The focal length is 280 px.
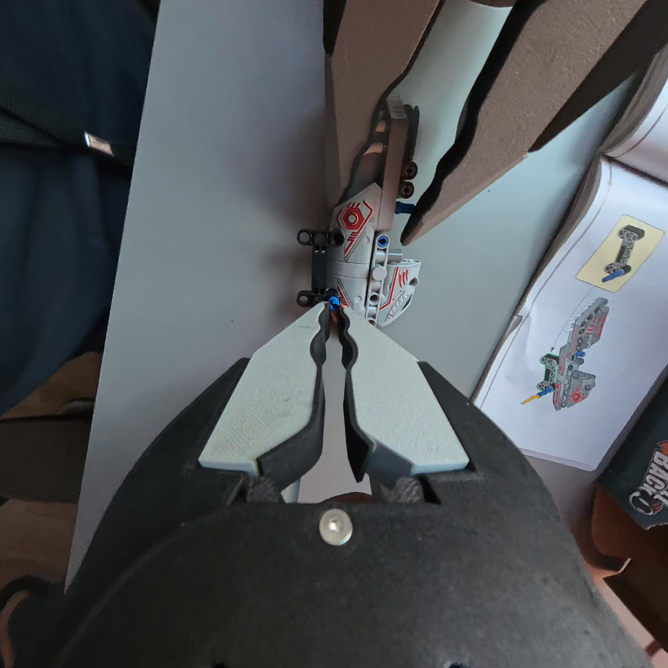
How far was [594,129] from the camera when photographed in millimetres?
156

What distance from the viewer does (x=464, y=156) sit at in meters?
0.11

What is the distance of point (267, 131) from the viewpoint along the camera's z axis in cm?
14.7

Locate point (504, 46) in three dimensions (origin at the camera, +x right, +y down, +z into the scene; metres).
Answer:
(0.050, -0.085, 0.083)

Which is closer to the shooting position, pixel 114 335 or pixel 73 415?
pixel 114 335

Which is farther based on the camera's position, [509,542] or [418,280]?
[418,280]

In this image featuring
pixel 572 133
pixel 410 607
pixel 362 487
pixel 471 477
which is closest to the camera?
pixel 410 607

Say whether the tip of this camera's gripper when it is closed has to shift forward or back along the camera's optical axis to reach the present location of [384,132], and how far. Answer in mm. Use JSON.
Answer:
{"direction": "back", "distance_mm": 28}

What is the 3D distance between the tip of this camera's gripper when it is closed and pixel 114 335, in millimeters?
137

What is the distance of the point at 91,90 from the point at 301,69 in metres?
0.11

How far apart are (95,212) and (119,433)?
14.1 cm

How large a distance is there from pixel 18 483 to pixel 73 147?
0.34 metres

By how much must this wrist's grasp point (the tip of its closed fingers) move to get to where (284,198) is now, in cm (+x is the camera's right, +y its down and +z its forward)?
(-2.7, -6.2, 0.4)

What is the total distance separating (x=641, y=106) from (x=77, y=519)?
43.7 cm

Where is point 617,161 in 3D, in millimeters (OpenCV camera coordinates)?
(161, -98, 159)

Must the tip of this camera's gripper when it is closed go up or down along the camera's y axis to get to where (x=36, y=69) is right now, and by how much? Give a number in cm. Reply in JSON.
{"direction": "up", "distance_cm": 10.1}

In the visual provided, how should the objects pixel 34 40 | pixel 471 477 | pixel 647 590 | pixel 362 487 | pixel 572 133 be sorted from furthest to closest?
1. pixel 647 590
2. pixel 362 487
3. pixel 572 133
4. pixel 34 40
5. pixel 471 477

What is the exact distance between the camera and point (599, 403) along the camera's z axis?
0.683ft

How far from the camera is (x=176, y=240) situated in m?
0.16

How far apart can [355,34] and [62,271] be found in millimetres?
171

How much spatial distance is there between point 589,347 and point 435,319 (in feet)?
0.37

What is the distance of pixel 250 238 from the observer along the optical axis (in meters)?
0.16

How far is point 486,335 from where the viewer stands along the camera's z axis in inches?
7.42

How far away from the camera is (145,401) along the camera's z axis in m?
0.19

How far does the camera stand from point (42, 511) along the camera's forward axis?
109.7 centimetres

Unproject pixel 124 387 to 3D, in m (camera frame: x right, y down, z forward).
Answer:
(-0.136, 0.035, 0.182)

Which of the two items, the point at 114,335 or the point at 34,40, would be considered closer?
the point at 34,40
